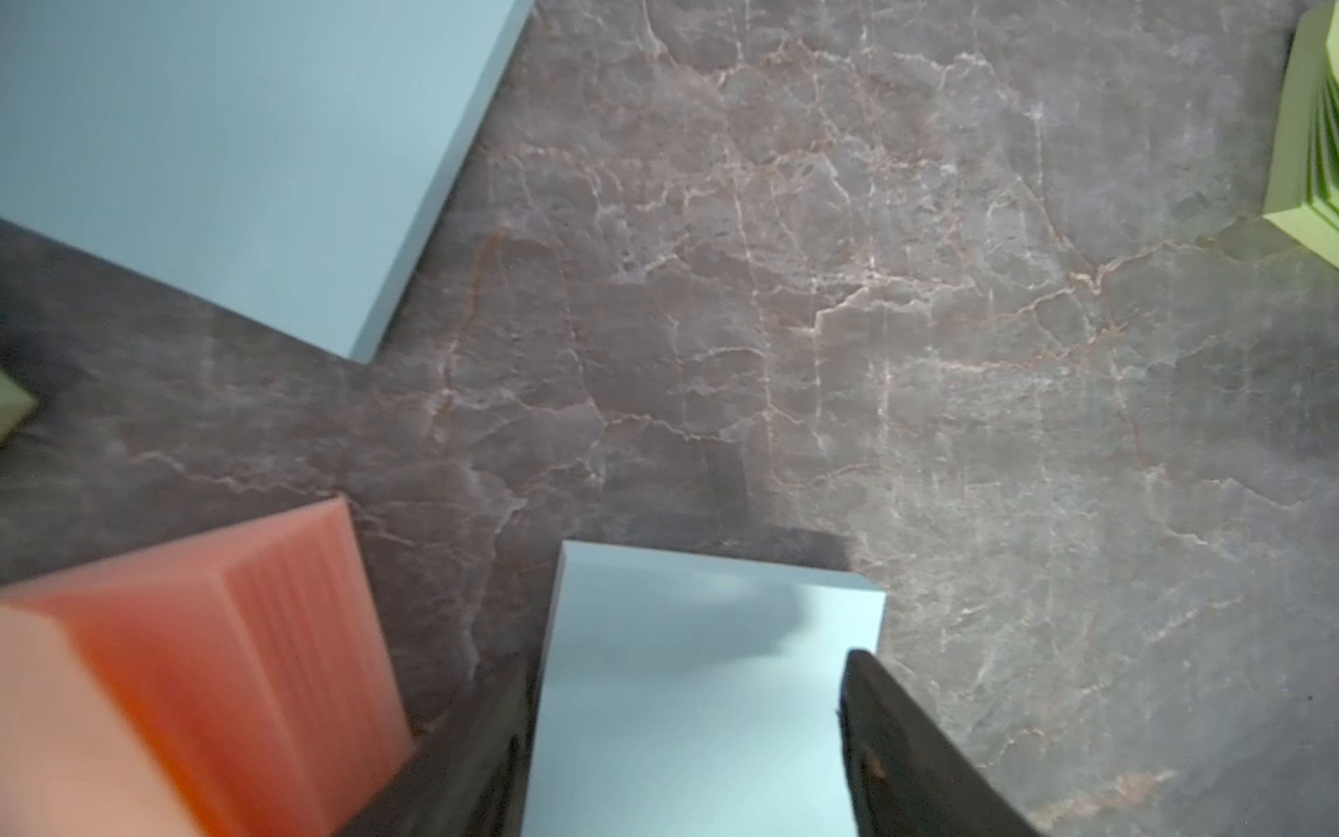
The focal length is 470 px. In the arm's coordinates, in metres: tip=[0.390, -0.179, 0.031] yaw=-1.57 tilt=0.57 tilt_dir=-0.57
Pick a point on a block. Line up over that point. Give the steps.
Block: pixel (694, 649)
Spot straight below the gripper: (672, 673)
Error right in the image: about 0.005 m
Error up in the image: about 0.004 m
Image right, in the arm's axes = (cos(yaw), sin(yaw)) = (cos(-1.57), sin(-1.57)) = (0.001, -1.000)
Image up, in the arm's axes = (-sin(yaw), cos(yaw)) = (1.000, 0.001)
Move = error right * image right + error up * image up = 0.005 * (0.001, -1.000) + 0.004 * (1.000, 0.001) = (0.004, -0.005) m
Goal = tip + move = (0.390, -0.179) + (0.004, -0.005) = (0.394, -0.184) m
Distance to move = sqrt(0.004^2 + (-0.005)^2) = 0.006 m
Lined up before the move (within 0.02 m)? 0.006 < 0.02, so yes
